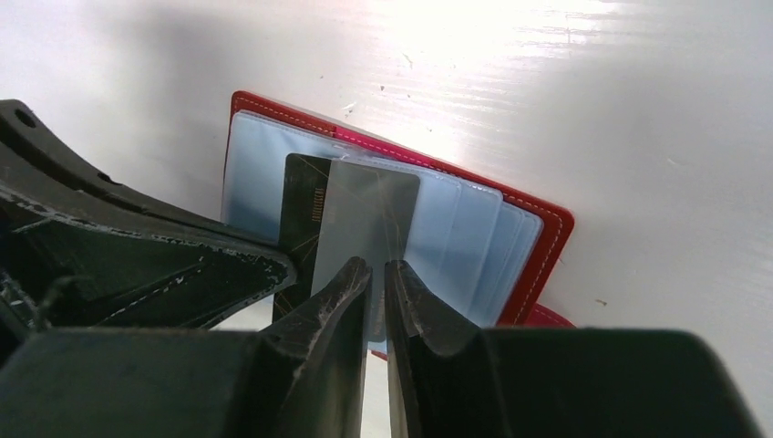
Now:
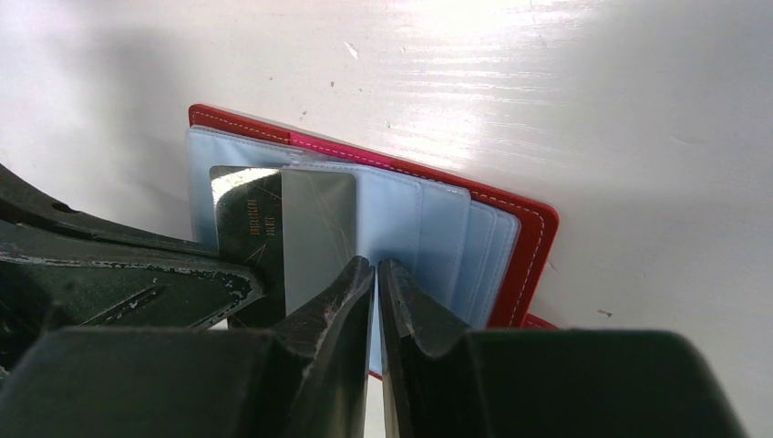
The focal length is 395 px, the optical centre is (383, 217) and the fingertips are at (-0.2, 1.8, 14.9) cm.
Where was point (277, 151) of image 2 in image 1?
[323, 143]
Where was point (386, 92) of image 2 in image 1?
[433, 100]
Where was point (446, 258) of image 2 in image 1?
[474, 252]
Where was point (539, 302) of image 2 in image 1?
[547, 292]
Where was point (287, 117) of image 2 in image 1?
[333, 112]
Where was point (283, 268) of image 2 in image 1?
[315, 259]
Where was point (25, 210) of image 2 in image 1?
[80, 177]
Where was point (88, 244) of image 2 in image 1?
[143, 217]
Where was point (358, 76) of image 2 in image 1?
[408, 84]
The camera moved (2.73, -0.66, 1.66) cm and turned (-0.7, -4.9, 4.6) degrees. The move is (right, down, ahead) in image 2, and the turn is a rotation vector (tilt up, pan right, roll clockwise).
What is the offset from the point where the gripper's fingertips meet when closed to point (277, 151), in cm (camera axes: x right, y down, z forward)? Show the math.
In image 1: (323, 143)
Lens distortion: small
Without the rotation = (323, 143) rotated by (0.7, 4.9, -4.6) degrees = (351, 142)
Parallax in x = 351 − 277 = 74 px
Pixels from centre = 351 − 383 = -32 px
Depth = (focal length × move right − pixels from centre × move ahead) / parallax = (395 × 2.73 − (-32) × 1.66) / 74 = (1078.35 − (-53.12)) / 74 = 1131.47 / 74 = 15.3 cm
Right of the camera = (x − centre x) × depth / focal length = (277 − 383) × 15.3 / 395 = -4.1 cm
Down from the camera = (y − centre y) × depth / focal length = (151 − 217) × 15.3 / 395 = -2.6 cm
From the fingertips = (right, down, depth) − fingertips = (-4.1, -2.6, 15.3) − (-0.2, 1.8, 14.9) = (-3.9, -4.4, 0.4) cm
Between the fingers? no
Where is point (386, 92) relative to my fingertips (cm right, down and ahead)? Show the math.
In image 1: (433, 100)
Lens distortion: small
Without the rotation = (433, 100) rotated by (0.7, 4.9, -4.6) degrees = (458, 88)
Parallax in x = 458 − 386 = 72 px
Pixels from centre = 458 − 383 = 75 px
Depth = (focal length × move right − pixels from centre × move ahead) / parallax = (395 × 2.73 − 75 × 1.66) / 72 = (1078.35 − 124.5) / 72 = 953.85 / 72 = 13.2 cm
Right of the camera = (x − centre x) × depth / focal length = (386 − 383) × 13.2 / 395 = 0.1 cm
Down from the camera = (y − centre y) × depth / focal length = (92 − 217) × 13.2 / 395 = -4.2 cm
From the fingertips = (right, down, depth) − fingertips = (0.1, -4.2, 13.2) − (-0.2, 1.8, 14.9) = (0.3, -6.0, -1.7) cm
Between the fingers? no
